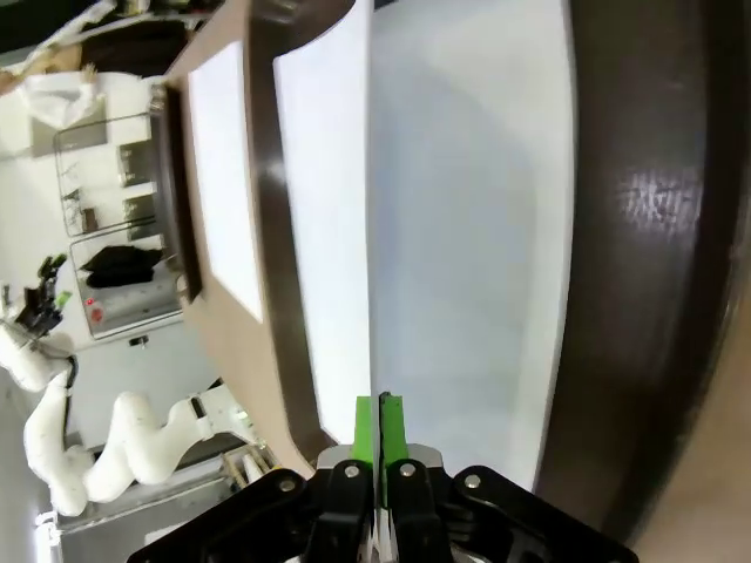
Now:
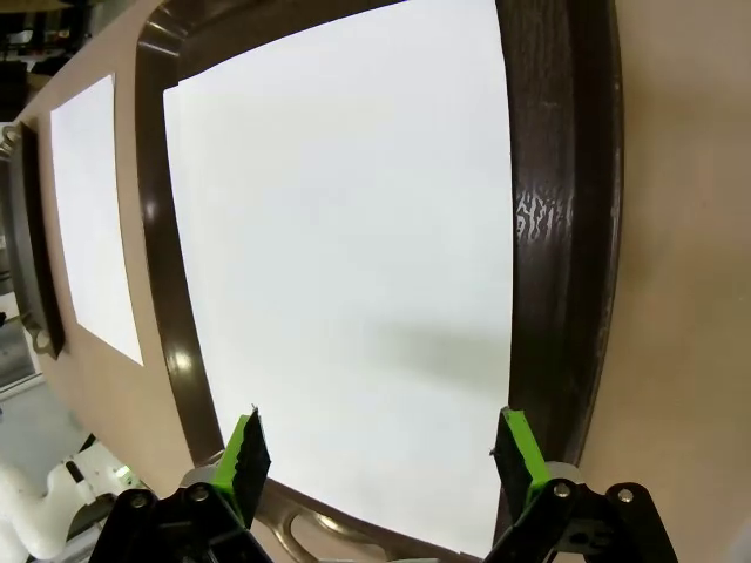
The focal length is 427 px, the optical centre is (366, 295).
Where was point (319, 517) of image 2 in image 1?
hidden
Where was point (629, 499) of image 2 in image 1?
on the gripper
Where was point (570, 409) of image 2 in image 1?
[646, 482]
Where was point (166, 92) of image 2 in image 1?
[275, 60]
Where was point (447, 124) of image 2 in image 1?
[544, 107]
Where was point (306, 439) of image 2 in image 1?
hidden
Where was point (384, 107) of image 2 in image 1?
[476, 83]
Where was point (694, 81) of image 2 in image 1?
out of view
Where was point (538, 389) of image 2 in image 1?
[615, 449]
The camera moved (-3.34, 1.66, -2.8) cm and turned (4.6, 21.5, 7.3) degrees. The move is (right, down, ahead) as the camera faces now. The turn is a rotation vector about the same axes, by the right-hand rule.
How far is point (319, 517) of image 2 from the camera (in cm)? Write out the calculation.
In image 1: hidden, so can't triangulate
Depth by eye ≈ 31.0 cm
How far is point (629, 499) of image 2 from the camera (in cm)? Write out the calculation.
In image 1: it moves with the camera, so can't triangulate
Depth by eye ≈ 9.0 cm
